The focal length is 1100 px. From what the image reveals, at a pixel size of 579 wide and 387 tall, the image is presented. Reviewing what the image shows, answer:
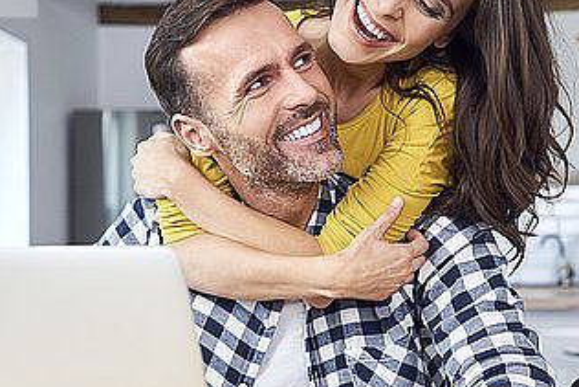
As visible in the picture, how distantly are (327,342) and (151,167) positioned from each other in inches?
16.1

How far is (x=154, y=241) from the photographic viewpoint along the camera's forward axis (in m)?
1.94

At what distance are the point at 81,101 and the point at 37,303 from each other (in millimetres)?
7159

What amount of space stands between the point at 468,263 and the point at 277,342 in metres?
0.33

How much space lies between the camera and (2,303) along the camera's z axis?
1.08m

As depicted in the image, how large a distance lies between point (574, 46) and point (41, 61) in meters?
3.63

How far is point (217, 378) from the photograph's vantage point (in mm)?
1742

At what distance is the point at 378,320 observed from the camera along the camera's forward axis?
5.86ft

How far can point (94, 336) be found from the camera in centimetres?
103

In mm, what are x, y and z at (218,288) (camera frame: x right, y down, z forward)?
(-109, 147, 1698)

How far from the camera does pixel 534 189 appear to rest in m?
1.83

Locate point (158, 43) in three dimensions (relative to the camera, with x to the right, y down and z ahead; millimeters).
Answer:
(-216, -247, 1839)

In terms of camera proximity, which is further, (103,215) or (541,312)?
(103,215)

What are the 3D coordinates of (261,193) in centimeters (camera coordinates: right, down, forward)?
(-5, 0, 190)

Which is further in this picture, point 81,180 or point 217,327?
point 81,180

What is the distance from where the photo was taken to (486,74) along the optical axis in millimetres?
1847

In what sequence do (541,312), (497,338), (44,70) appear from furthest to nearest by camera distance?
(44,70) > (541,312) > (497,338)

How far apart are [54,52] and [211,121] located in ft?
19.4

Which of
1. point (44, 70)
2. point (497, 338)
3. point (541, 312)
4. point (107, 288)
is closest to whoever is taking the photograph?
point (107, 288)

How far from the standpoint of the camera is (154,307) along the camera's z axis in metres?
0.99

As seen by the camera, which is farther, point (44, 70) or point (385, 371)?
point (44, 70)

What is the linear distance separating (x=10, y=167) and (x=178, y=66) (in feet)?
17.8

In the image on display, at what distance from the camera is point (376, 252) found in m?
1.63
